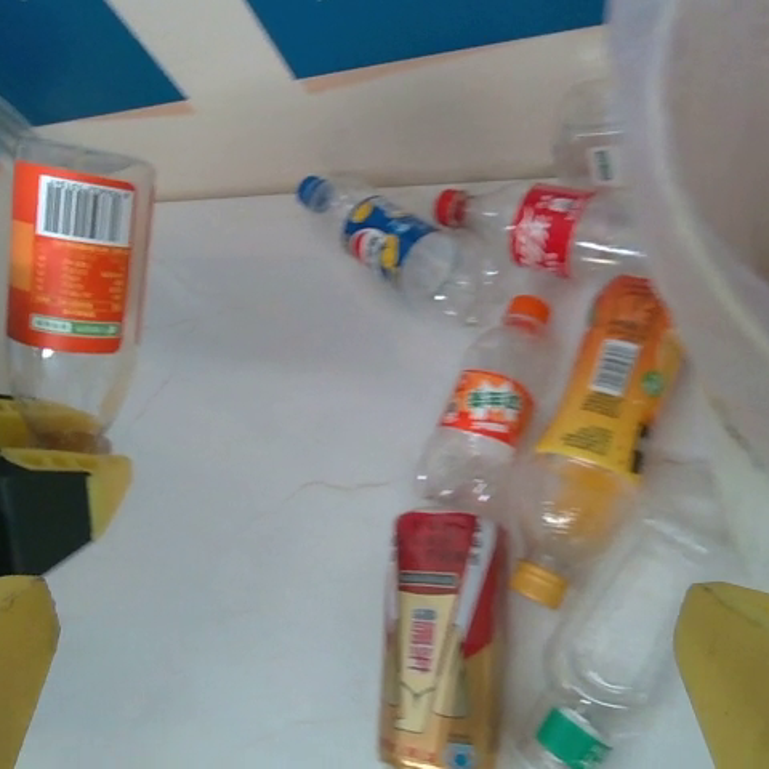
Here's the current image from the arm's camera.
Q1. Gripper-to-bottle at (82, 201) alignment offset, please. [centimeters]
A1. 11.4 cm left; 2.5 cm up

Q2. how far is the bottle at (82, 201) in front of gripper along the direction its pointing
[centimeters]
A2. 19.0 cm

